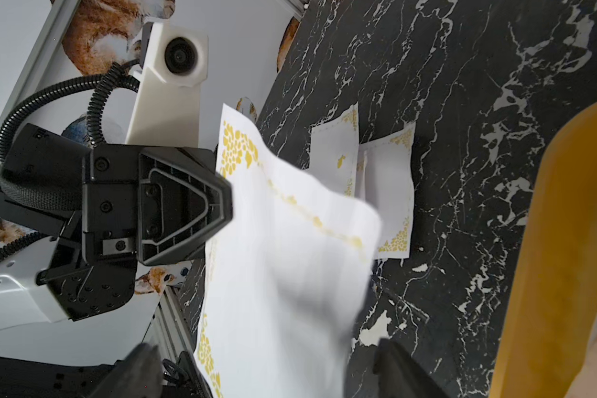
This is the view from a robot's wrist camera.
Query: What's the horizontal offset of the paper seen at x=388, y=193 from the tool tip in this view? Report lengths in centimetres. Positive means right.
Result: +12.9
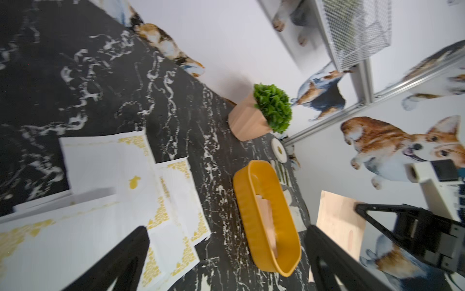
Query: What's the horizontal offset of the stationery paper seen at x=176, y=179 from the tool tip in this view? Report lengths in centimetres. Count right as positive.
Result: -9.1
